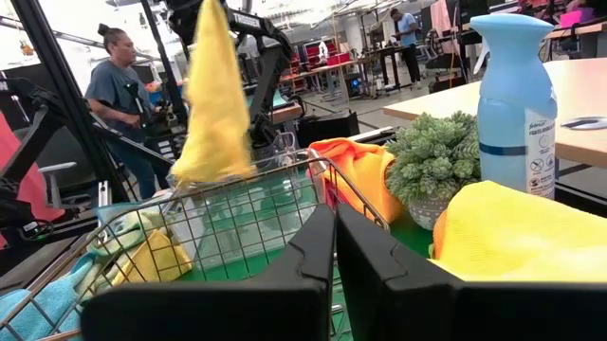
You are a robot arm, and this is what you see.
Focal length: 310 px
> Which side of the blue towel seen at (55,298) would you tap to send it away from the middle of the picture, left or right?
right
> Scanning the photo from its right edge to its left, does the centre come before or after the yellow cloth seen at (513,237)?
after
